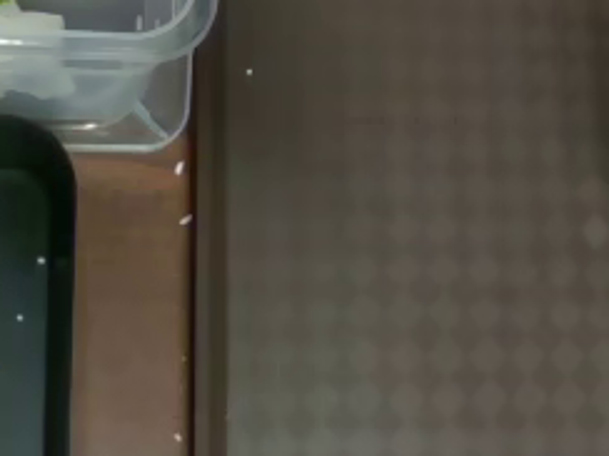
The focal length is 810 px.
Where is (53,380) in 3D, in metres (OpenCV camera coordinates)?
(-0.095, 0.058, 0.295)

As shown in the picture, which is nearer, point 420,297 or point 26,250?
point 26,250

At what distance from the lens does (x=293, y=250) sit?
0.333m

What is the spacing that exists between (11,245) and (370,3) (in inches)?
7.30

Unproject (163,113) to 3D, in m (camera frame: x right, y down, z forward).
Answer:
(-0.058, -0.046, 0.324)

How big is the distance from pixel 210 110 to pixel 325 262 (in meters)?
0.078

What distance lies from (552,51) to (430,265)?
0.116 metres

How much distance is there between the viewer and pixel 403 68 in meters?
0.361

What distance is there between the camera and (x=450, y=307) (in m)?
0.346

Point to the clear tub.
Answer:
(123, 43)

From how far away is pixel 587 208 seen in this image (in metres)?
0.372

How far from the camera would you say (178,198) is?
1.065 ft

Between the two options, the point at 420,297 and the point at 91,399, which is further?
the point at 420,297

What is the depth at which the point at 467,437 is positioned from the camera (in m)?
0.338

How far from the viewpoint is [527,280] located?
35.8 cm

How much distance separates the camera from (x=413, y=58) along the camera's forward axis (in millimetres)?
363

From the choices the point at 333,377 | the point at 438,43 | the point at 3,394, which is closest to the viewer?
the point at 3,394

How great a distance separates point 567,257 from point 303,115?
12.8 centimetres
